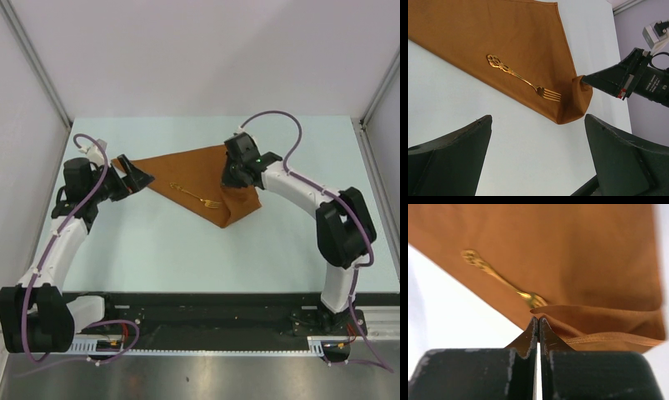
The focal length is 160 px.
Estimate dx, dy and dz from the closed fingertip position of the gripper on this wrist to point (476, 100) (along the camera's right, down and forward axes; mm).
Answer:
(-118, -15, 149)

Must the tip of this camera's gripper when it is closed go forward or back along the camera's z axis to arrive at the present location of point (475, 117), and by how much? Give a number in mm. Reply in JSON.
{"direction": "forward", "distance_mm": 144}

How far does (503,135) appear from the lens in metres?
0.33

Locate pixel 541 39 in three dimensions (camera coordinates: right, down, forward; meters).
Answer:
(0.003, -0.163, 0.433)

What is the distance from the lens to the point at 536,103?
0.39 m

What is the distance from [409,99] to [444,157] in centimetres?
21.8

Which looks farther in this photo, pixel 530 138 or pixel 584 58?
pixel 584 58

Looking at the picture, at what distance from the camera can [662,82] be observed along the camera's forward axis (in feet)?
0.93

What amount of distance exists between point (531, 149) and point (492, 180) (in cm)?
10.4

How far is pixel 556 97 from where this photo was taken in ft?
1.45

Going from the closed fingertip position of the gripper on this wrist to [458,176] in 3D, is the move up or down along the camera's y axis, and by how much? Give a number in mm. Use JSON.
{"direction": "down", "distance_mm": 25}

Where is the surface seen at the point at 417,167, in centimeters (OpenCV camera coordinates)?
(-4.6, 2.6, 5.9)

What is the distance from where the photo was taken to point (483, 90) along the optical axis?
12.20 inches

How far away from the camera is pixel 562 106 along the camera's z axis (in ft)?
1.47

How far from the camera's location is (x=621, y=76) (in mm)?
322

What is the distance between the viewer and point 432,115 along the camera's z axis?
25.0 cm

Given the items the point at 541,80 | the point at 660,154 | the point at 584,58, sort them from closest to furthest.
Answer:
the point at 660,154
the point at 541,80
the point at 584,58

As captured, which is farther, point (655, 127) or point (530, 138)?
point (655, 127)

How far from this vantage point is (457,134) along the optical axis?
0.10 metres

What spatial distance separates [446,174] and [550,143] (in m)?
0.35

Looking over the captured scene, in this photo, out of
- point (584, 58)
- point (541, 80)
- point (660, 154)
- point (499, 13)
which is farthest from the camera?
point (584, 58)

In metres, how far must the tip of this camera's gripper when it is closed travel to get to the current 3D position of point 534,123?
0.24

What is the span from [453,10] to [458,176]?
1.013ft

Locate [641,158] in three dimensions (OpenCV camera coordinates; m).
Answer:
(0.043, 0.025, 0.067)

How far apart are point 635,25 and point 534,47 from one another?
659mm

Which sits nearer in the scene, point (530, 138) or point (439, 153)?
point (439, 153)

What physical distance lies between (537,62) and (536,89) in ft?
0.24
